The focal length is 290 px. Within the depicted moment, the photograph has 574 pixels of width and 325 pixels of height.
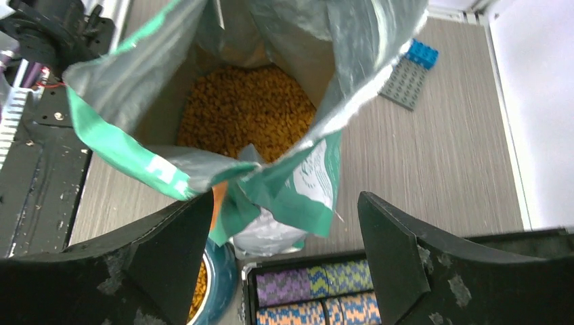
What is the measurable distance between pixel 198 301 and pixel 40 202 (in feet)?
0.873

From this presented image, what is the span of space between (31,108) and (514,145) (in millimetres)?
812

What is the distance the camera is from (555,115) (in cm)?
49.1

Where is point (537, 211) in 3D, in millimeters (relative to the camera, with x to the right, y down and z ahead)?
(431, 83, 501)

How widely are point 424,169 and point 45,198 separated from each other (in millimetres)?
579

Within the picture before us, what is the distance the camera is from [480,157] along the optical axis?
0.526m

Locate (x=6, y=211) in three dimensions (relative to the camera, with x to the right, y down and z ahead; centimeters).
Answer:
(-37.4, 6.4, 38.5)

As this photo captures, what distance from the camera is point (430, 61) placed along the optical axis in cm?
53.7

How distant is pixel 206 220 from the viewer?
5.56 inches

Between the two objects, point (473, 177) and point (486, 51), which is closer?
point (473, 177)

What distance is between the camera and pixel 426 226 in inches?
3.83

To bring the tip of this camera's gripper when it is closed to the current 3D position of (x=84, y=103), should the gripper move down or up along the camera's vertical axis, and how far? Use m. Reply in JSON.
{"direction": "up", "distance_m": 0.036}

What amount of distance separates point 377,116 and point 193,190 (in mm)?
476

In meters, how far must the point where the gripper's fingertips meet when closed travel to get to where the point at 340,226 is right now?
0.323

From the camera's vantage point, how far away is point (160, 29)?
4.04 inches

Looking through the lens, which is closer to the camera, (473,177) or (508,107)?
(473,177)

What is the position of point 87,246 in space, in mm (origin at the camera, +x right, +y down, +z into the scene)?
(-54, 22, 77)

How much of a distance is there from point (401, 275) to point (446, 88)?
0.567 m

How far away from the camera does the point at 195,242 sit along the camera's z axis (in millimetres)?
126

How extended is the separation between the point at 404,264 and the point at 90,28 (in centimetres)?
58.2

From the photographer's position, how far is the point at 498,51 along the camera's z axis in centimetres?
60.9

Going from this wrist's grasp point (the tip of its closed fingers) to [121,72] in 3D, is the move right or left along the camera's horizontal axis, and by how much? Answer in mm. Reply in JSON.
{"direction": "left", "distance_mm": 53}

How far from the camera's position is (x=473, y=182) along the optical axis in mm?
508

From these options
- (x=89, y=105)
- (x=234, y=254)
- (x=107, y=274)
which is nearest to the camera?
(x=107, y=274)

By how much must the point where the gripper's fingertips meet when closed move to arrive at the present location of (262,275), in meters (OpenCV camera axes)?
(-0.030, 0.128, 0.227)

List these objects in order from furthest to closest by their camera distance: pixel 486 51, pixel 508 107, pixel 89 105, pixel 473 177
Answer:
pixel 486 51 > pixel 508 107 > pixel 473 177 > pixel 89 105

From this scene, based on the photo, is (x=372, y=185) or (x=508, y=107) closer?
(x=372, y=185)
